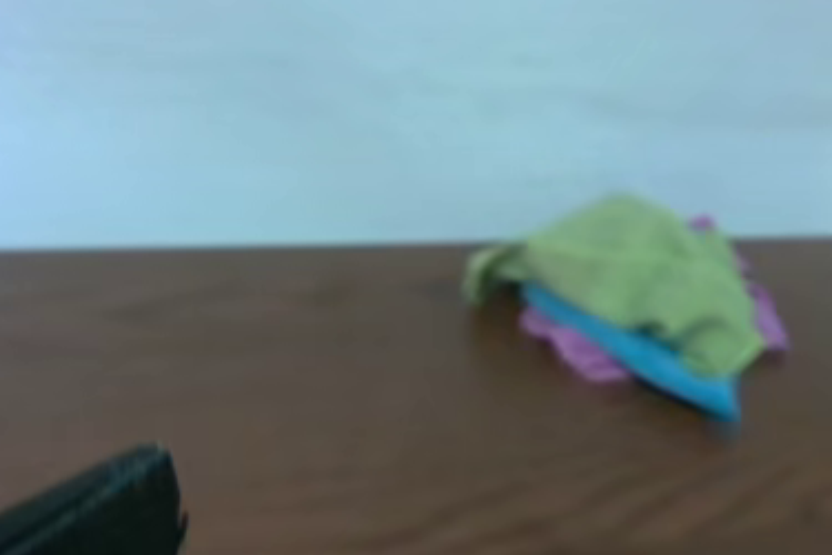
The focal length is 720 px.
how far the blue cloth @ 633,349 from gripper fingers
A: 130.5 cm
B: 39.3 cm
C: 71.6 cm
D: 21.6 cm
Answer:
B
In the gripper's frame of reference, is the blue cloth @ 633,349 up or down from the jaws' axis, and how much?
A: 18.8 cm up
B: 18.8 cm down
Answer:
B
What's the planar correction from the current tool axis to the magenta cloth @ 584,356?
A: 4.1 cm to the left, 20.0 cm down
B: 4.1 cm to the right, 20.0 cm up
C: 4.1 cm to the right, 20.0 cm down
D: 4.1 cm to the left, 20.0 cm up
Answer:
C
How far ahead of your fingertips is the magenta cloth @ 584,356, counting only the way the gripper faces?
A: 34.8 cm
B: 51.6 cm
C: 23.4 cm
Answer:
A
